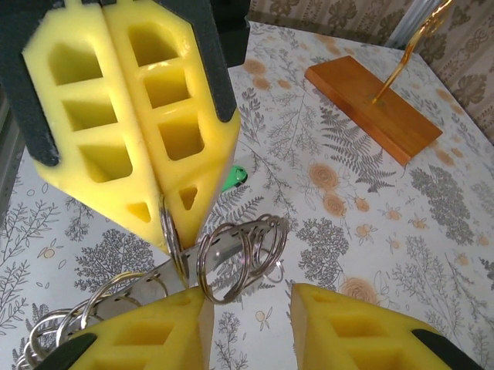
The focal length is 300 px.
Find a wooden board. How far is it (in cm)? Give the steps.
Pixel: (390, 121)
Edge pixels: (326, 62), (422, 149)
Size in pixels = sqrt((422 - 326)^2 + (149 - 62)^2) = 130 px
Physical size: about 20.8 cm
Distance = focal length * physical size / size in pixels = 300 * 20.8 / 130 = 48.0 cm
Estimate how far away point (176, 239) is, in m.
0.079
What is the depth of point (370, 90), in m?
0.493
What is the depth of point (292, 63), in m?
0.509
